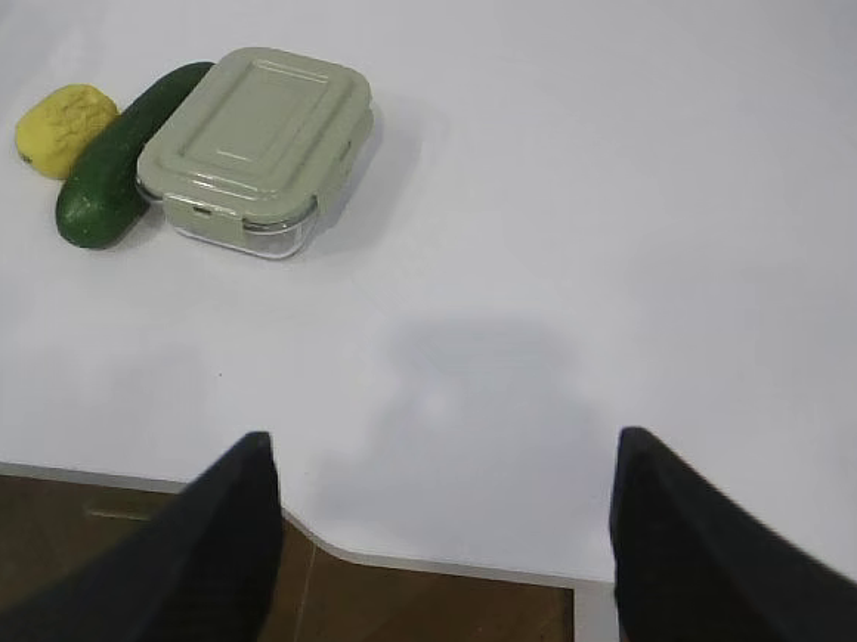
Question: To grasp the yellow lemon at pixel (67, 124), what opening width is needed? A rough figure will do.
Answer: 36 mm

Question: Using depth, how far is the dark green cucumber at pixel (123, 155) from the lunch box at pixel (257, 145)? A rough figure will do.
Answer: 83 mm

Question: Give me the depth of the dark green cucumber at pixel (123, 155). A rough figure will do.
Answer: 415 mm

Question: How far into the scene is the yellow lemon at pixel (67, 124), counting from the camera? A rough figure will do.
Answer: 432 mm

